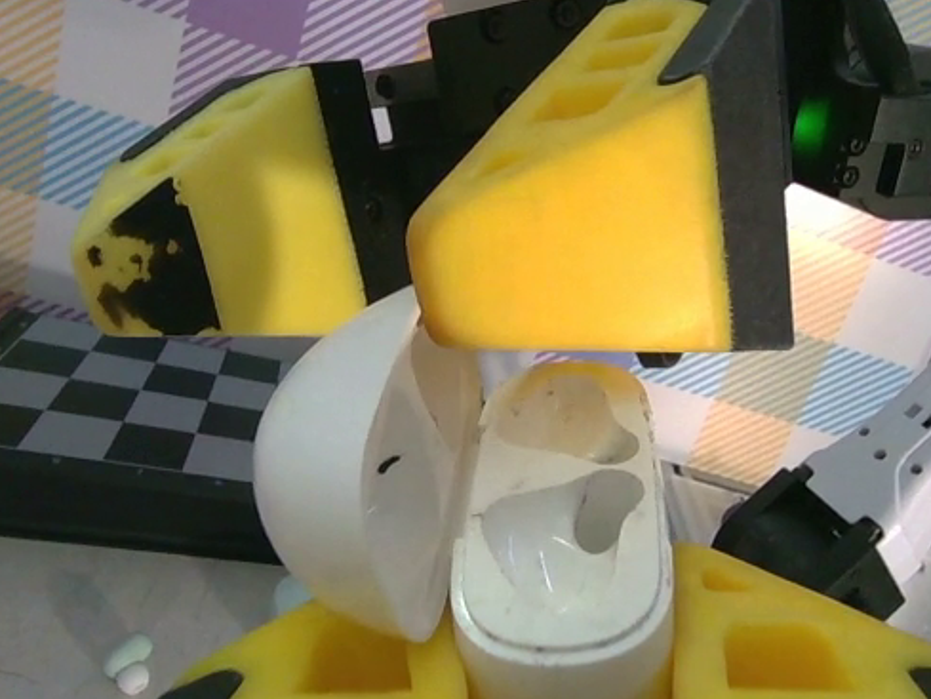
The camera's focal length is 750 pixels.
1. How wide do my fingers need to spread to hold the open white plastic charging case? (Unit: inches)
1.7
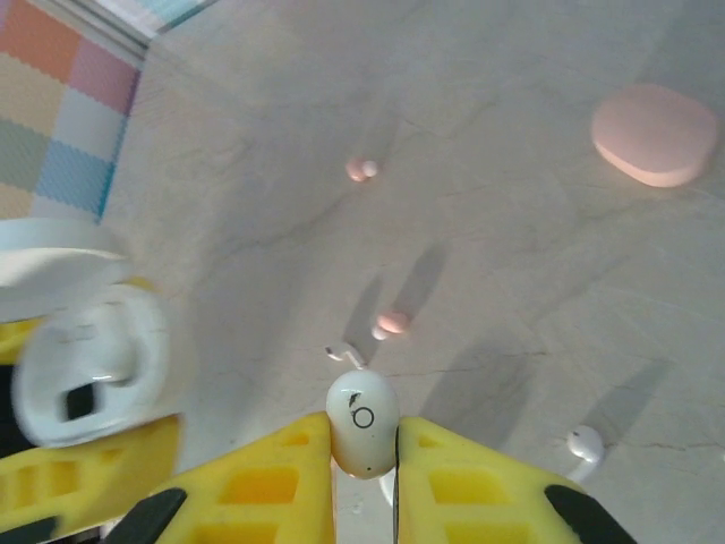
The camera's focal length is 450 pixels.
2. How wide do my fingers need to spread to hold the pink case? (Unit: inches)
2.3
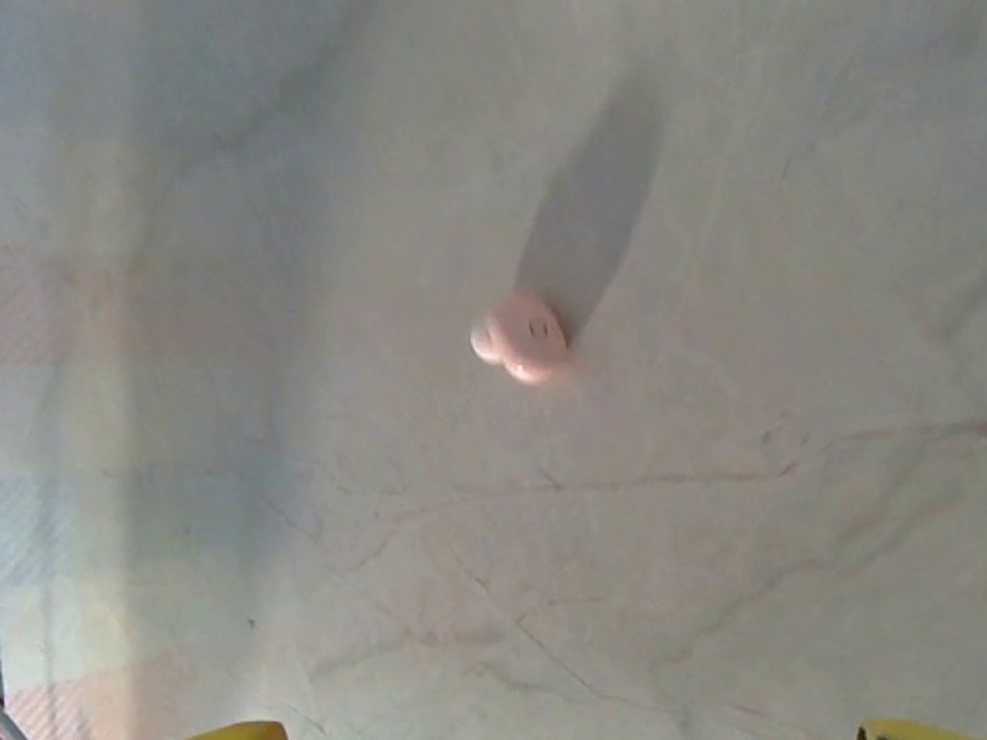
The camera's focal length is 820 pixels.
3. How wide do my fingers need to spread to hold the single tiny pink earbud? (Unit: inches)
0.7
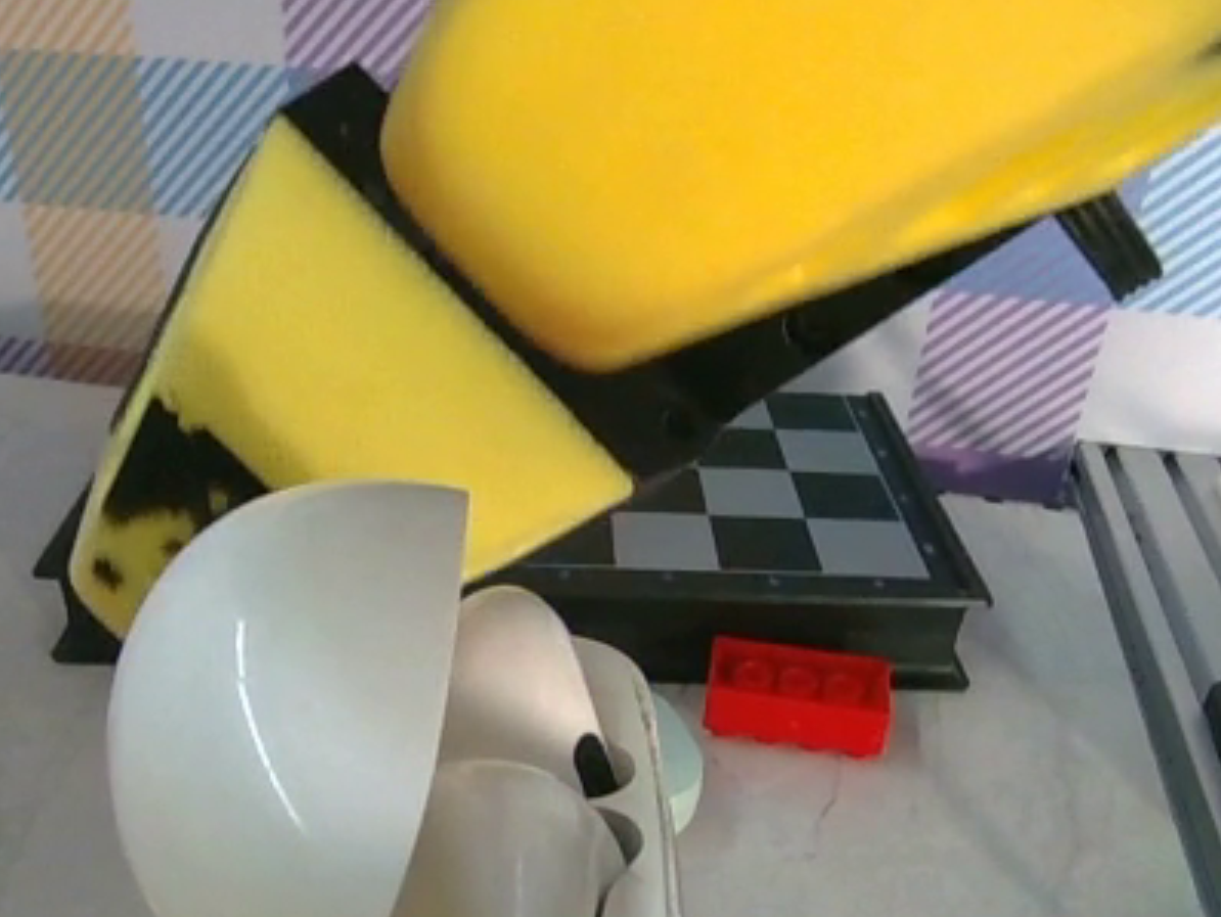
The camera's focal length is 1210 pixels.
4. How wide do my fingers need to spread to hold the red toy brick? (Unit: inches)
1.5
